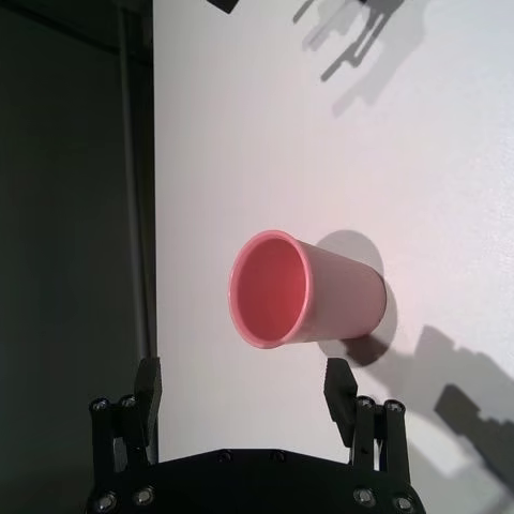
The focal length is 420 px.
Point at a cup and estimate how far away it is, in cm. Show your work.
Pixel: (278, 311)
Opposite edges: (229, 294), (380, 275)
Span in the image = sqrt((380 - 229)^2 + (294 - 275)^2) = 152 px
Physical span: about 9.7 cm
Distance = focal length * physical span / span in the image = 420 * 9.7 / 152 = 26.8 cm
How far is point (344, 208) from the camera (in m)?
0.303
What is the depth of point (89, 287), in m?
0.976
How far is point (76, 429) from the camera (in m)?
0.832
